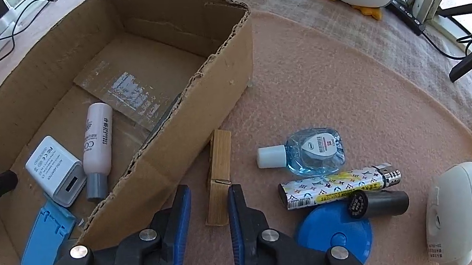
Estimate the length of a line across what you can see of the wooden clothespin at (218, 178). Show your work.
True size ≈ 5.9 cm
Opposite edges: (216, 226), (222, 129)
Size in pixels = √((222 − 216)² + (226 − 129)²) = 97 px
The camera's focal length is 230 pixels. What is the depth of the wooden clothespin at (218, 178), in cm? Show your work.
Distance from the camera = focal length × true size ÷ size in pixels = 230 × 5.9 ÷ 97 = 14.0 cm
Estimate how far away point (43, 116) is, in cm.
18.5
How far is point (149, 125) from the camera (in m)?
0.160
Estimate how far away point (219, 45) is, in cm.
16.1
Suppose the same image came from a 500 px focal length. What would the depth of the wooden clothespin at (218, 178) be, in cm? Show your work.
Distance from the camera = focal length × true size ÷ size in pixels = 500 × 5.9 ÷ 97 = 30.4 cm
